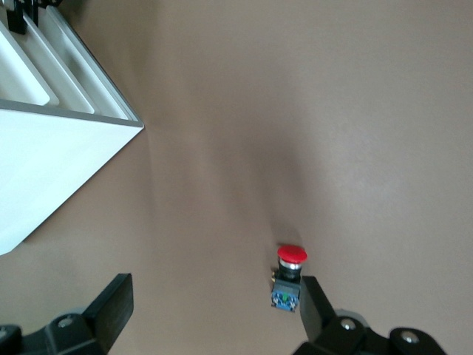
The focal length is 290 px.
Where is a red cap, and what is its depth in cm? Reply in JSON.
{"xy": [293, 254], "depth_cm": 36.4}
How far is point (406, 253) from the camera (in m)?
0.351
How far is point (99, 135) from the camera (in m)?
0.358
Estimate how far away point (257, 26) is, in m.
0.371
